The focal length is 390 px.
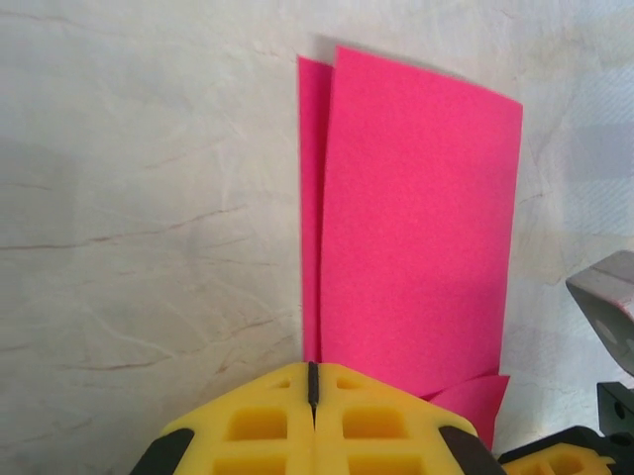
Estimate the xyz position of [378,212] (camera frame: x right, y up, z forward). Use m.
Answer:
(0.019, 0.007, 0.107)

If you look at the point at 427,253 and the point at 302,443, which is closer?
the point at 302,443

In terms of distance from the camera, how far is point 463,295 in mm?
138

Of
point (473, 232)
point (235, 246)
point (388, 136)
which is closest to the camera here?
point (235, 246)

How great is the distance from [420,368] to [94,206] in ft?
0.34

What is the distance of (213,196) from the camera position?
0.08 metres

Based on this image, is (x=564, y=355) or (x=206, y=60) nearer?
(x=206, y=60)

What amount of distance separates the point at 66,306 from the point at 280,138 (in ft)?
0.17

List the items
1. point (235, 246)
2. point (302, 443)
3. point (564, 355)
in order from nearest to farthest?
point (302, 443) < point (235, 246) < point (564, 355)

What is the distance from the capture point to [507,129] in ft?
0.50

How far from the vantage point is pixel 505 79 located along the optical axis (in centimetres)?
15.5

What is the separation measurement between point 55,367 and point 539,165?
199 mm

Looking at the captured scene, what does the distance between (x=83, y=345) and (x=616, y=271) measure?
0.15 m

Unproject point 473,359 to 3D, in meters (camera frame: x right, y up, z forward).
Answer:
(0.061, -0.046, 0.146)

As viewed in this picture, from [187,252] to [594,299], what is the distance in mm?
131

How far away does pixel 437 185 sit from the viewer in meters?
0.12

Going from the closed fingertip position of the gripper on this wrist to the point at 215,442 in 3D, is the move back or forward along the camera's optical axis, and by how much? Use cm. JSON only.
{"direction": "back", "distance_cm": 3.3}

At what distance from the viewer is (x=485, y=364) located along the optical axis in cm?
15.3

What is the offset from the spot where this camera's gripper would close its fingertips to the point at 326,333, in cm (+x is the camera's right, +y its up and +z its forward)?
(0.3, 1.1, 0.6)

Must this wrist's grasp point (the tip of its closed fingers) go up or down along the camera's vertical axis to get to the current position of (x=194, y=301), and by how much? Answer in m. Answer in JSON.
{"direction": "up", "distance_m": 0.023}

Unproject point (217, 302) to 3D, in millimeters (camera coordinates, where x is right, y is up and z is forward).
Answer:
(-19, -13, 80)

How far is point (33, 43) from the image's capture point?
0.190 feet

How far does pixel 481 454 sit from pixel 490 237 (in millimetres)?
107

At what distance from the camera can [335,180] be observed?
0.10 metres

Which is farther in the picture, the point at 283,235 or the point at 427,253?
the point at 427,253

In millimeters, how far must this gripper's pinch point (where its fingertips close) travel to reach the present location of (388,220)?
49

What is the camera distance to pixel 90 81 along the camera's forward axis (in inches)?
2.48
